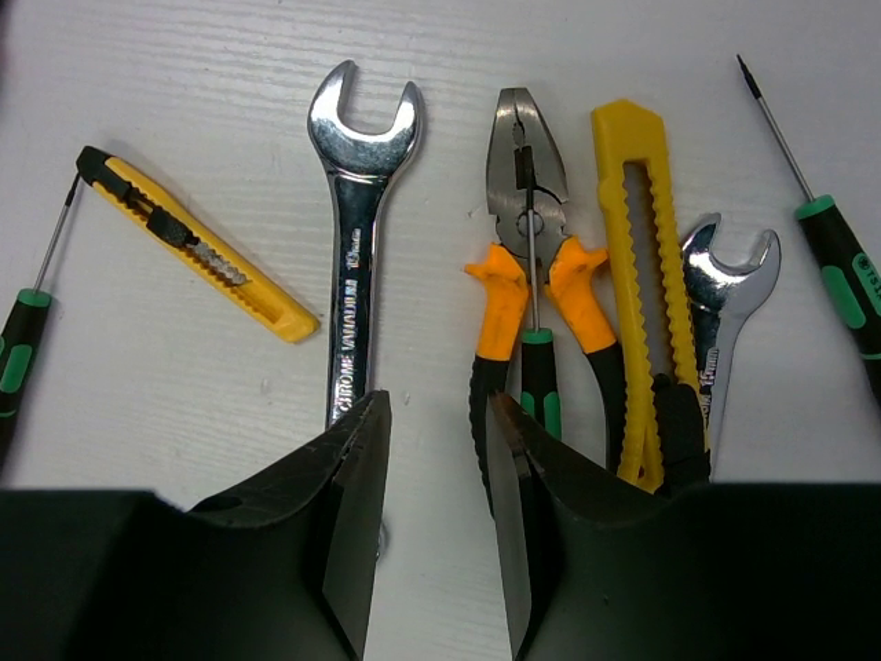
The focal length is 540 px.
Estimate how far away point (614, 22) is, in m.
0.164
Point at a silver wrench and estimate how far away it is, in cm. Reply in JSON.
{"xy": [355, 234], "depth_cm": 18.1}
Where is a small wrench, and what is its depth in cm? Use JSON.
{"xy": [723, 296], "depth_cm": 16.9}
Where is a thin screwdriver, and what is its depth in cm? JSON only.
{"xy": [534, 344], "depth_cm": 17.3}
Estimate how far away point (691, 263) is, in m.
0.168
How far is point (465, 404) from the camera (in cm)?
18.9
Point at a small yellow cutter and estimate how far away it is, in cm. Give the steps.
Position in the image: (193, 245)
Endpoints: (82, 150), (306, 337)
Apparent size = √((306 - 82)² + (337 - 150)²) = 292 px
True size ≈ 10.2 cm
Depth = focal length · true size / apparent size = 540 · 10.2 / 292 = 18.9 cm
